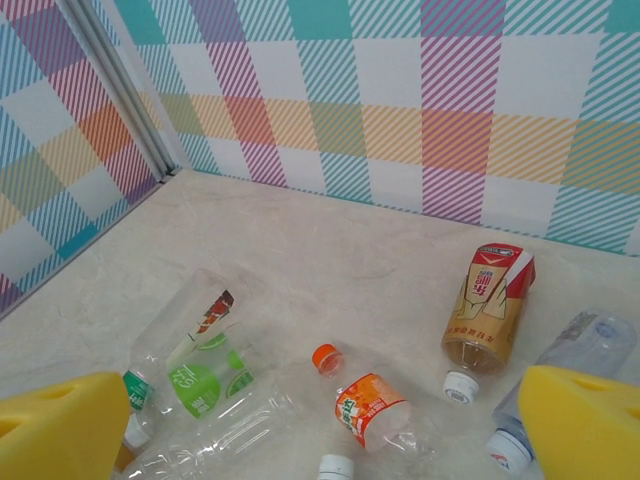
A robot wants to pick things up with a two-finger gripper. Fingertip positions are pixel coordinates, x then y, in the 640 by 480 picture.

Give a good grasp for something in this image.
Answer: [[359, 460], [405, 388]]

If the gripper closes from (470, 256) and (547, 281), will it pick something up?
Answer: No

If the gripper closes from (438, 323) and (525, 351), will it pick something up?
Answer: Yes

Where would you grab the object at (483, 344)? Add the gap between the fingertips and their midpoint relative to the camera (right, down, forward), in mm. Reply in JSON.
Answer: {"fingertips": [[444, 307], [529, 336]], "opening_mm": 87, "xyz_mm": [180, 85, 416]}

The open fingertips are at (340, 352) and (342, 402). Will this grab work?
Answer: No

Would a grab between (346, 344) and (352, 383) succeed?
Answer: No

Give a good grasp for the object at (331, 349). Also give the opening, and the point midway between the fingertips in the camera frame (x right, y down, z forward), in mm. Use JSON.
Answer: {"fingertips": [[330, 341], [331, 389]], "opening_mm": 59, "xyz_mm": [18, 140, 444]}

